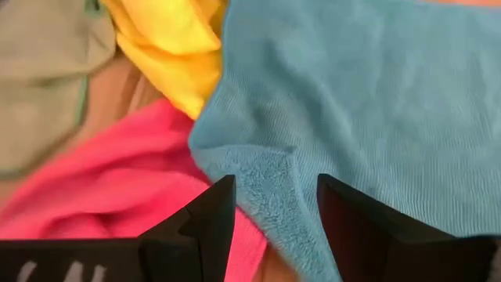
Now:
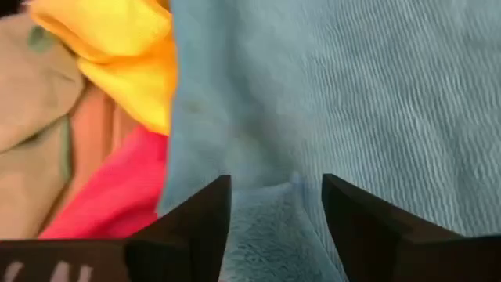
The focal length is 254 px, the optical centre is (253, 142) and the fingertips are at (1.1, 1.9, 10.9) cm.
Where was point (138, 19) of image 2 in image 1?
[191, 33]
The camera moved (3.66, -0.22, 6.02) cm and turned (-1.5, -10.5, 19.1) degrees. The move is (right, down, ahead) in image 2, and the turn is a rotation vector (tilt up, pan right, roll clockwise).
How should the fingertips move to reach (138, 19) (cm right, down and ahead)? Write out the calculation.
Same point in image 1: (191, 33)
Lens distortion: small
Without the rotation = (191, 33) rotated by (1.5, 10.5, -19.1) degrees = (205, 48)
Disparity in x = 205 - 138 = 67 px
Pixels from centre = 205 - 253 = -48 px
Depth = (focal length · move right - pixels from centre · move ahead) / disparity = (254 · 3.66 - (-48) · 6.02) / 67 = (929.64 - (-288.96)) / 67 = 1218.6 / 67 = 18.2 cm
Right of the camera = (x - centre x) · depth / focal length = (138 - 253) · 18.2 / 254 = -8.2 cm
Down from the camera = (y - centre y) · depth / focal length = (19 - 142) · 18.2 / 254 = -8.8 cm
From the fingertips = (right, down, depth) - fingertips = (-8.2, -8.8, 18.2) - (1.1, 1.9, 10.9) = (-9.3, -10.7, 7.3) cm
Between the fingers? no
